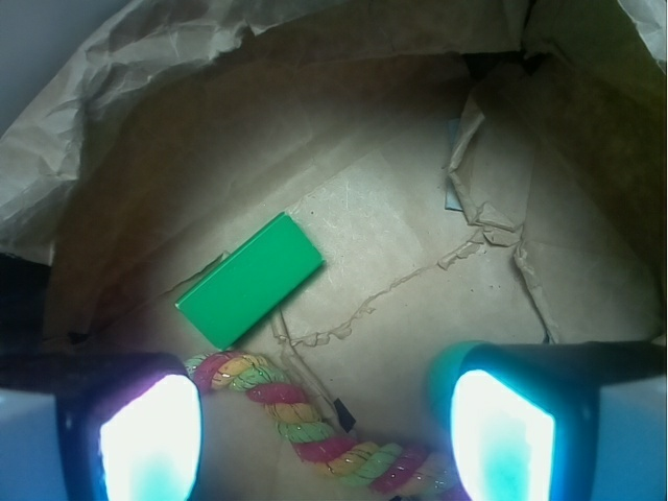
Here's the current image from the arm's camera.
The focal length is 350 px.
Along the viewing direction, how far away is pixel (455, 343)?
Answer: 15.8 centimetres.
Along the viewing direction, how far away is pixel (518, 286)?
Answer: 15.9 centimetres.
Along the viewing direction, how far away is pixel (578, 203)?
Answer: 15.8 centimetres.
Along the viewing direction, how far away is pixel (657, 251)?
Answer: 14.5 centimetres.
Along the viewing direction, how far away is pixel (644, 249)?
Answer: 14.8 centimetres.
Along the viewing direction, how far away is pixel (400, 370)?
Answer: 15.9 centimetres.
